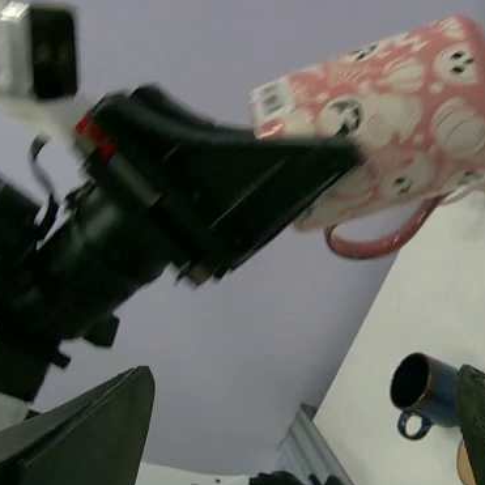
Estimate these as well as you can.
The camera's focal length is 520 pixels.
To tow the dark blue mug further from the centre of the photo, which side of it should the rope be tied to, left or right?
Right.
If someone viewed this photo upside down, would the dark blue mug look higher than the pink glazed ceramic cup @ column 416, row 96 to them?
Yes.
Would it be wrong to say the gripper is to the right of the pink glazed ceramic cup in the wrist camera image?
Yes.
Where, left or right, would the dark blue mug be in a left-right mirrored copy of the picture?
Left.
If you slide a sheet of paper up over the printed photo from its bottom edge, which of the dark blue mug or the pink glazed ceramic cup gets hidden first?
The dark blue mug.
